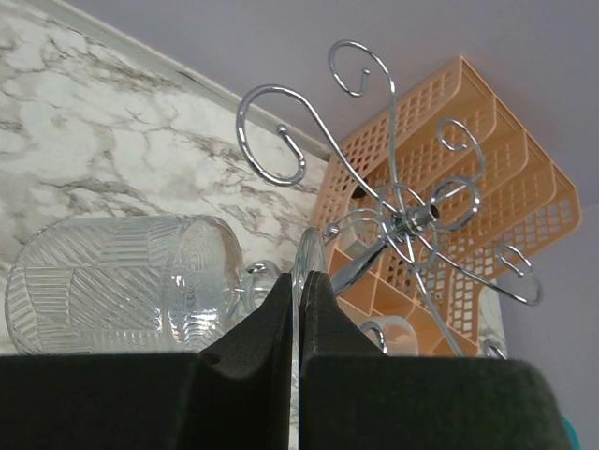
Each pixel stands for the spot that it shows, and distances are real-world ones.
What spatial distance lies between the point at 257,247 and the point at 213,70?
27.7cm

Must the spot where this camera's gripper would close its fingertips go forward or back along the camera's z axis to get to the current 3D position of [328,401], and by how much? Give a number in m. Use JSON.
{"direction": "back", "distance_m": 0.118}

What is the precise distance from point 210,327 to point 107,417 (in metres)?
0.125

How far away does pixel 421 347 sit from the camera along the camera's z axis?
0.641m

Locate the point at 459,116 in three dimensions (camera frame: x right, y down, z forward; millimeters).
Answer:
(248, -168, 615)

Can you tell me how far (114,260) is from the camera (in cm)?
15.4

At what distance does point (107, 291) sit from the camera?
0.148 metres

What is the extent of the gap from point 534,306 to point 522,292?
0.049m

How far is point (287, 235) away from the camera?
2.008 ft

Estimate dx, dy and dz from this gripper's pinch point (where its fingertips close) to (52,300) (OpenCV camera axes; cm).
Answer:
(-9.0, 0.7, 0.1)

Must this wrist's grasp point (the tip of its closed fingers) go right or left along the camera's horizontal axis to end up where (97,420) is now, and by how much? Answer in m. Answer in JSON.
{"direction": "left", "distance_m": 0.016}

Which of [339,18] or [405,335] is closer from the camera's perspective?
[405,335]

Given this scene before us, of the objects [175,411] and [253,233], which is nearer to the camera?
[175,411]

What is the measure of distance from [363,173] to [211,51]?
28.1 cm

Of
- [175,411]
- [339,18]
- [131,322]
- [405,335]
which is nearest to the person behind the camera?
[175,411]

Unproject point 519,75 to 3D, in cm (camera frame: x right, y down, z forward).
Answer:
(32.1, -21.7, 56.9)

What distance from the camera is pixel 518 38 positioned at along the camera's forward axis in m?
0.520

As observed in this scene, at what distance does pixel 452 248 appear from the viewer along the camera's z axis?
743mm

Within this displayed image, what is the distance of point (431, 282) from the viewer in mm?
704

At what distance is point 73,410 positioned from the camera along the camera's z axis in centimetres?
3.1

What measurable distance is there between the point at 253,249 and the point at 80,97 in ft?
0.925

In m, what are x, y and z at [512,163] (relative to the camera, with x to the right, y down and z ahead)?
(0.319, -0.092, 0.588)

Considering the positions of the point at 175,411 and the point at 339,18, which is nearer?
the point at 175,411

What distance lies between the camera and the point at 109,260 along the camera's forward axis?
0.154 metres

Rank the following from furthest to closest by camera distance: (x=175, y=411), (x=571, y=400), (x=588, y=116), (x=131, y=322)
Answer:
(x=571, y=400) > (x=588, y=116) > (x=131, y=322) > (x=175, y=411)

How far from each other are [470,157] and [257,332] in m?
0.651

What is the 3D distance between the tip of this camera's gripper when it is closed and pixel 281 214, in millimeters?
472
